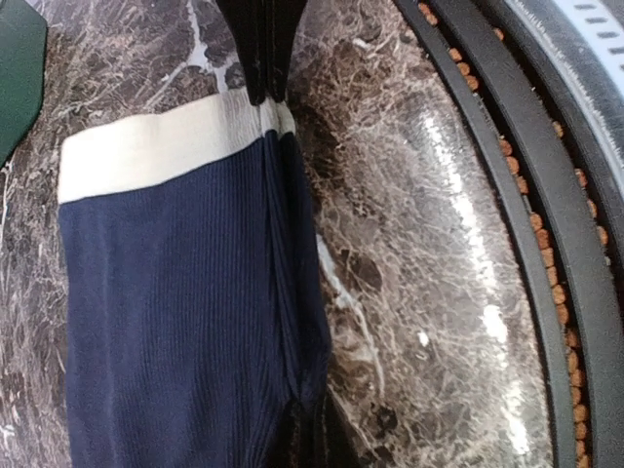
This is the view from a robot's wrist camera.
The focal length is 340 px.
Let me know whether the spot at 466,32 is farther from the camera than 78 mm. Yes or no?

Yes

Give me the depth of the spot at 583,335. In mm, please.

92 mm

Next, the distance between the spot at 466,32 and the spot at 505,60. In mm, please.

24 mm

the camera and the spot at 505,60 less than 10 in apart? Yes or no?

Yes

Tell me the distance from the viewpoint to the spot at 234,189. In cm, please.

13.5 cm

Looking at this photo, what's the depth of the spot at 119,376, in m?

0.131 m

